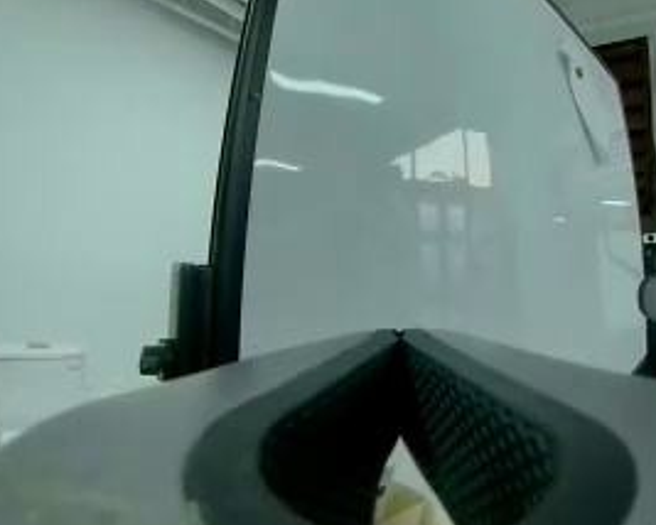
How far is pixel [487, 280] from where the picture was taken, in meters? 0.414 meters or so.
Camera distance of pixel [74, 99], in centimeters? Approximately 163.4 centimeters.
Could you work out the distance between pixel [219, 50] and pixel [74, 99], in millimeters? About 937 millimeters, straight-line.
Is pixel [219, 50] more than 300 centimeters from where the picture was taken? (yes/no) No.
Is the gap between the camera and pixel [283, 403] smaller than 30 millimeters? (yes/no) No.
